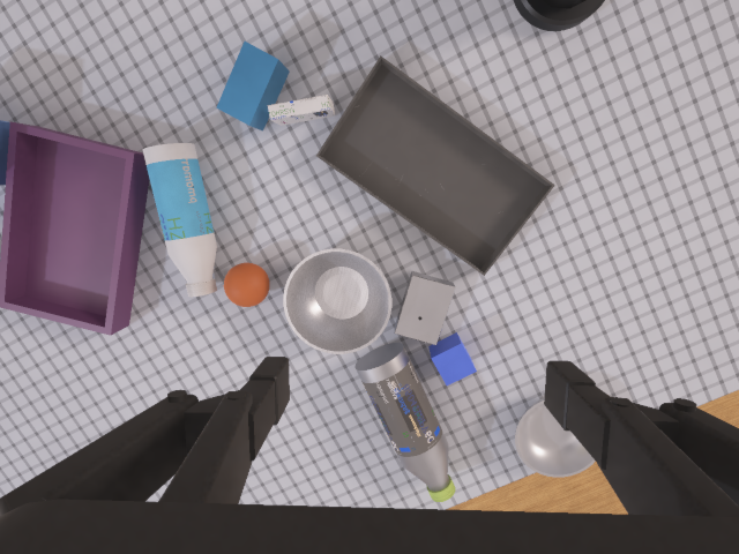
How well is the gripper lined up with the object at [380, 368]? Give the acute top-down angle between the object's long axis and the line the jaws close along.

66 deg.

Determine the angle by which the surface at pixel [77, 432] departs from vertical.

90 deg.

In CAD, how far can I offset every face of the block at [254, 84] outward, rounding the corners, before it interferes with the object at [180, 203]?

1.8 inches.

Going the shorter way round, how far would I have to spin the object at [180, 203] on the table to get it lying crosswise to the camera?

81 deg.

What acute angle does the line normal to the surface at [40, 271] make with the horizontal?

90 deg.

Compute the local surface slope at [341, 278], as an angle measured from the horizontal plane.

1 deg.

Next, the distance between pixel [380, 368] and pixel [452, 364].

3.1 inches.

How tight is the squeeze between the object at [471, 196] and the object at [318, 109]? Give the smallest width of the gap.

0.3 inches.

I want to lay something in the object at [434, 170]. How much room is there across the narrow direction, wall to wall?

4.2 inches.

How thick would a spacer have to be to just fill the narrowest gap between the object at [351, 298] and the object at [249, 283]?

0.9 inches.

